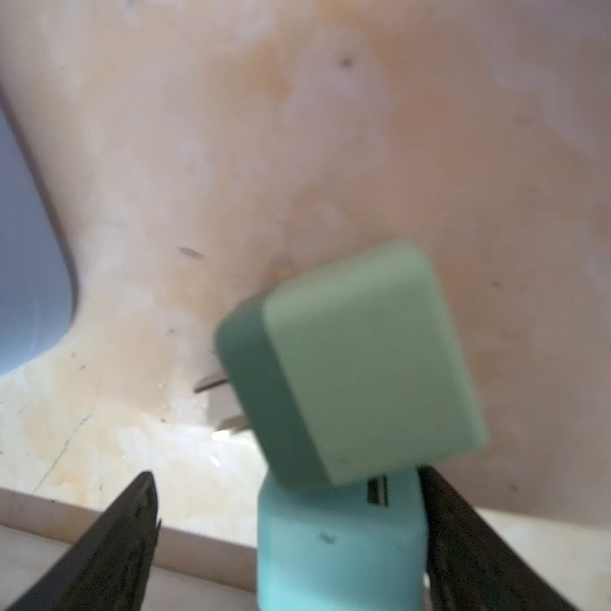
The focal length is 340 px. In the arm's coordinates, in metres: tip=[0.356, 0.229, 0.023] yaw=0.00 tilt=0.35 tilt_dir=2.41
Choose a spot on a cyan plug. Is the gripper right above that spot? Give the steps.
Cyan plug: pixel (340, 546)
Spot straight below the gripper: (277, 493)
Gap right in the image ≈ 0.019 m
Gap up in the image ≈ 0.006 m, after correcting for the viewing angle (in raw pixels, the point is below the landing spot)
Image right, in the arm's axes = (cos(yaw), sin(yaw)) = (cos(0.00), sin(0.00)) = (1.000, 0.000)
Image up, in the arm's axes = (-sin(yaw), cos(yaw)) = (0.000, 1.000)
Move = gap right × image right + gap up × image up = 0.019 × (1.000, 0.000) + 0.006 × (0.000, 1.000) = (0.019, 0.006) m
Target = tip + move = (0.356, 0.229) + (0.019, 0.006) = (0.375, 0.235) m
Length of the move = √(0.019² + 0.006²) = 0.01992 m
Lined up (within 0.02 m)? 0.01992 < 0.02, so yes
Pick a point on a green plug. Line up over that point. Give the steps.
Green plug: pixel (358, 365)
Spot straight below the gripper: (277, 493)
Gap right in the image ≈ 0.021 m
Gap up in the image ≈ 0.045 m
Image right, in the arm's axes = (cos(yaw), sin(yaw)) = (cos(0.00), sin(0.00)) = (1.000, 0.000)
Image up, in the arm's axes = (-sin(yaw), cos(yaw)) = (0.000, 1.000)
Move = gap right × image right + gap up × image up = 0.021 × (1.000, 0.000) + 0.045 × (0.000, 1.000) = (0.021, 0.045) m
Target = tip + move = (0.356, 0.229) + (0.021, 0.045) = (0.377, 0.274) m
Length of the move = √(0.021² + 0.045²) = 0.050 m
Lined up to begin with (within 0.02 m)? 0.050 ≥ 0.02, so no
